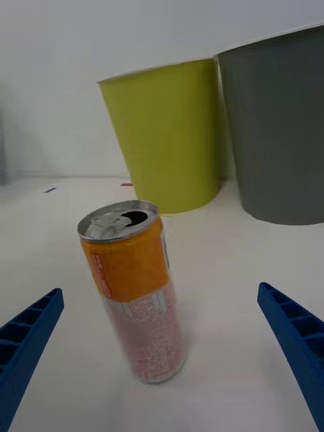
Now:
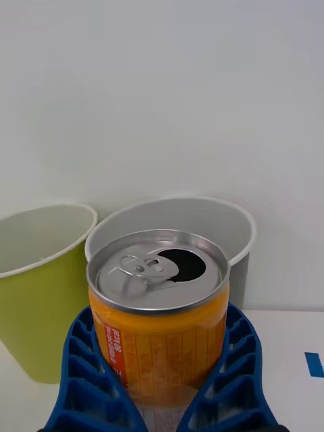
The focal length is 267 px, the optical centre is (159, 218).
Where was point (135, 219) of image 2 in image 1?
hidden
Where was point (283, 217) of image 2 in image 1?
out of view
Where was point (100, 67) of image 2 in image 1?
out of view
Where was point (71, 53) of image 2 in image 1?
out of view
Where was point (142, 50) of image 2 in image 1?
out of view
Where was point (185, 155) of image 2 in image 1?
out of view
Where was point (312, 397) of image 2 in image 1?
out of view
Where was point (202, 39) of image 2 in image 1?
out of view
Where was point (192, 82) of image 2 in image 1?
out of view
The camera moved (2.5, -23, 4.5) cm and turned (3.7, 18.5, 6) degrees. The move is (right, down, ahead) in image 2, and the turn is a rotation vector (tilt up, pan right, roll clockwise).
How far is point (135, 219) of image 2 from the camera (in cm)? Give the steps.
In image 1: hidden, so can't triangulate
Depth by eye ~ 40.9 cm
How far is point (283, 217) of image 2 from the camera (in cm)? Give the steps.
In image 1: out of view, so can't triangulate
Depth by eye ~ 40.5 cm
